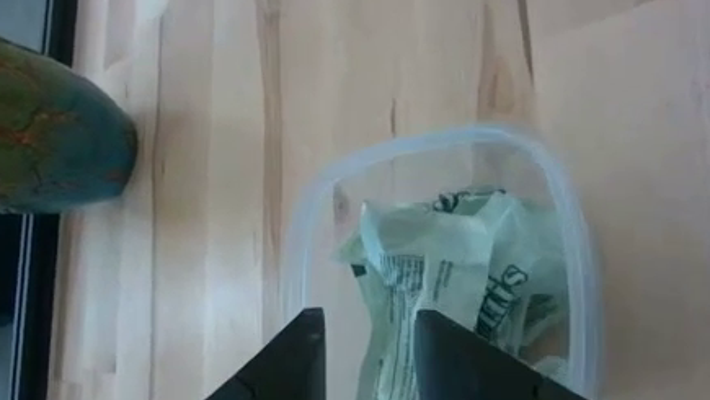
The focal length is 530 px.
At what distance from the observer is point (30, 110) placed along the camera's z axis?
266 millimetres

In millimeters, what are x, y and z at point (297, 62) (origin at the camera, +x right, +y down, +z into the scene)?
(-28, -65, 255)

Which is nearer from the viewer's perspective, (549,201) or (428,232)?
(428,232)

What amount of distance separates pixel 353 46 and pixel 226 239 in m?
0.111

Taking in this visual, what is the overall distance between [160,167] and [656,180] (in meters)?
0.256

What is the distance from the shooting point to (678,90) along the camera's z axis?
155 millimetres

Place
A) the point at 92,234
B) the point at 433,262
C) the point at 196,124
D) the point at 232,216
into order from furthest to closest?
the point at 92,234, the point at 196,124, the point at 232,216, the point at 433,262

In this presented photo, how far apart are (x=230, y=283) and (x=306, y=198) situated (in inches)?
2.38

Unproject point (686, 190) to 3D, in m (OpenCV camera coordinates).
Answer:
(0.090, -0.002, 0.149)

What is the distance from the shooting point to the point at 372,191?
0.213 metres

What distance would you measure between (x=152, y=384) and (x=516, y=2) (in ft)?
0.834

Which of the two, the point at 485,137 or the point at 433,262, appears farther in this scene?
the point at 485,137

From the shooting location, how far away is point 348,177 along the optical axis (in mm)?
222

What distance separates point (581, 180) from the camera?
16.6 cm

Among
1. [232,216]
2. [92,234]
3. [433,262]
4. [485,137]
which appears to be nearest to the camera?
[433,262]

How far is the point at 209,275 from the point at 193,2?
0.553 ft

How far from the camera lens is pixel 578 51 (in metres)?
0.175

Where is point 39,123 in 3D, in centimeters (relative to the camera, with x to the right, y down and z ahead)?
(-16.5, -4.0, 27.0)

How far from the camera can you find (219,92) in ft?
0.948

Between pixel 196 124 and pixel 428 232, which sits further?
pixel 196 124

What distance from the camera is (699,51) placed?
0.507 ft

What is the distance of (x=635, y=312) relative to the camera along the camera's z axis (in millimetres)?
149

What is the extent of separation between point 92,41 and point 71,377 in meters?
0.249
